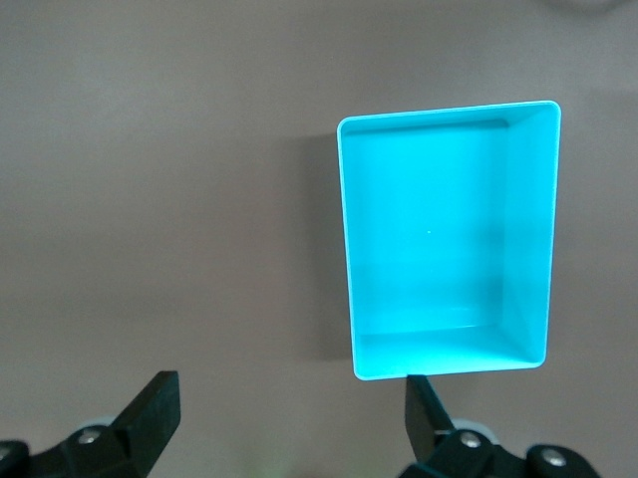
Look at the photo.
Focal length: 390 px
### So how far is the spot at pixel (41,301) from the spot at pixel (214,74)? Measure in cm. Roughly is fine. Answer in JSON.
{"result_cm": 43}

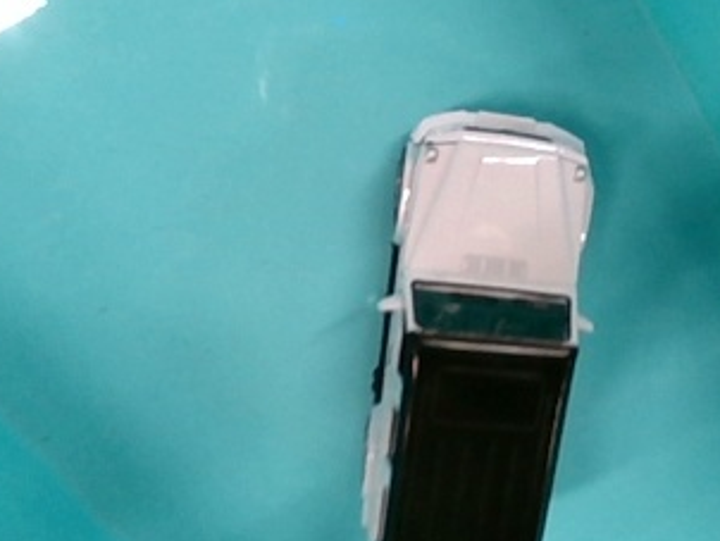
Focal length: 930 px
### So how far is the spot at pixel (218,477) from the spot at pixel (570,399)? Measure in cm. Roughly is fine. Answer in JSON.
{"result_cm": 11}

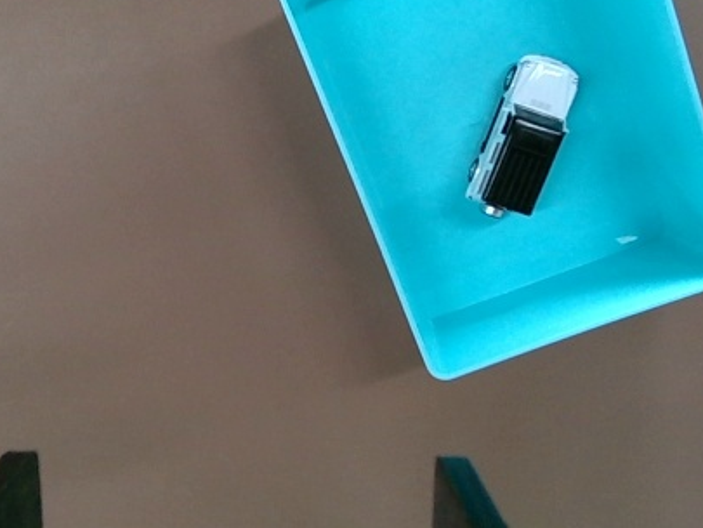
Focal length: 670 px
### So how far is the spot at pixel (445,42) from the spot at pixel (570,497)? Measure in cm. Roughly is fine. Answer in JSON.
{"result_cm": 44}

